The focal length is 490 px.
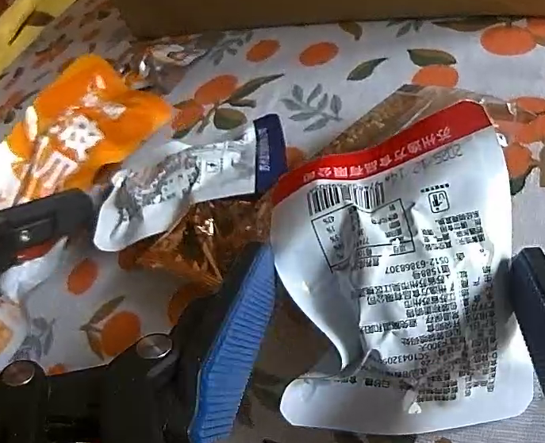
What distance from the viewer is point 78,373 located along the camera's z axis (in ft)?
0.282

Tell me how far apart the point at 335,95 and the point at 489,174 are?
0.118m

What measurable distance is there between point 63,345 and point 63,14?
42.7cm

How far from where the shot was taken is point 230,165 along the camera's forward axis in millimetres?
187

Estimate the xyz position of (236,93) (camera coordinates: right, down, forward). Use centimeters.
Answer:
(-2.0, -6.5, 24.6)

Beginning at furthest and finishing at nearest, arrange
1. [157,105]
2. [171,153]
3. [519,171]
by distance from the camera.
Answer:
[157,105], [171,153], [519,171]

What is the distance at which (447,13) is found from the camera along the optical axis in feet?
0.698

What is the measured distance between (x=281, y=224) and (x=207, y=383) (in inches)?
2.18

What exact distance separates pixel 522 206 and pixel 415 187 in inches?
2.22

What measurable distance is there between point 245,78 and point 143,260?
0.118m

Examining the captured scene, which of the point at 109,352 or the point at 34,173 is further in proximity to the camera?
the point at 34,173

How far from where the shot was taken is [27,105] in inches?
14.23

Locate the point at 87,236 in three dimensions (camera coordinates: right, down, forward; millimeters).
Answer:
(-91, 11, 227)

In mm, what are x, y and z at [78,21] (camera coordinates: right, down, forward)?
(-208, -187, 441)

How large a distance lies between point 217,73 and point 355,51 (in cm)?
8.2

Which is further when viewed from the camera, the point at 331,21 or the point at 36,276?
the point at 331,21

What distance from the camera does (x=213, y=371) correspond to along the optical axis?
0.275ft

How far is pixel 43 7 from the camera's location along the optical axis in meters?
0.671

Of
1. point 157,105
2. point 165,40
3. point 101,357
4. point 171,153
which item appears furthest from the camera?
point 165,40

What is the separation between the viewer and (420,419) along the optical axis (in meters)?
0.116

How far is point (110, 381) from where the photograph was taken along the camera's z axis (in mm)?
79

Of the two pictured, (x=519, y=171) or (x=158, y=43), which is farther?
(x=158, y=43)

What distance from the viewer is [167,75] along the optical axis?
272 mm
